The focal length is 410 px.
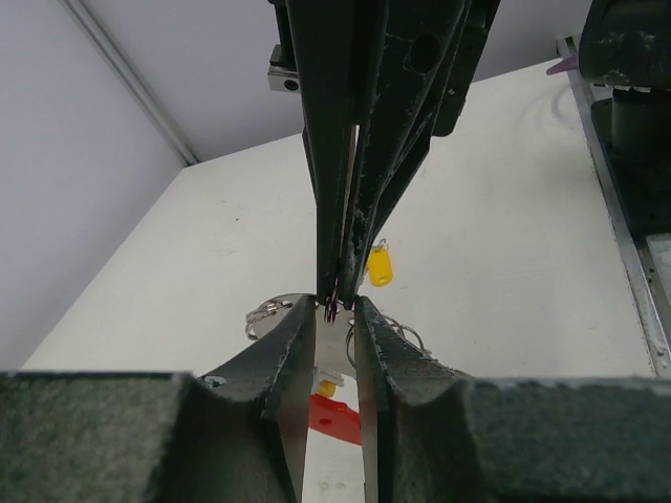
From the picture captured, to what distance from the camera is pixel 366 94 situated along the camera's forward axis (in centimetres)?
11.2

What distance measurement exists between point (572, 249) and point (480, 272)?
2.86 inches

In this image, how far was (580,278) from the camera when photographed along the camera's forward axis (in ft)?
1.004

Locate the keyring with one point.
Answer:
(331, 307)

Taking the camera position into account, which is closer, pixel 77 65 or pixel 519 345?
pixel 519 345

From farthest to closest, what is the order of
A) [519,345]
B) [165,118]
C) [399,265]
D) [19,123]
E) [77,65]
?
[165,118] → [77,65] → [19,123] → [399,265] → [519,345]

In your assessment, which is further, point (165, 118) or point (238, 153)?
point (165, 118)

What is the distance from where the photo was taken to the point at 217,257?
544mm

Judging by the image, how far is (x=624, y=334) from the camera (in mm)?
264

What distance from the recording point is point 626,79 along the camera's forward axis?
11.57 inches

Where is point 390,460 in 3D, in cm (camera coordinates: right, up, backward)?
(0.8, -3.2, -6.3)

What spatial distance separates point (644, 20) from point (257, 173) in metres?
0.526

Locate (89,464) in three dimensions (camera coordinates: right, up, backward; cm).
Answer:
(-1.8, -1.5, -3.0)

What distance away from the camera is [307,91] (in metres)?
0.113

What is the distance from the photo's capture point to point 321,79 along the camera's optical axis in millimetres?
111

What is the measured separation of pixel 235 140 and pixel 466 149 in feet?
1.709

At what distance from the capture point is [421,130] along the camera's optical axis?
0.157m
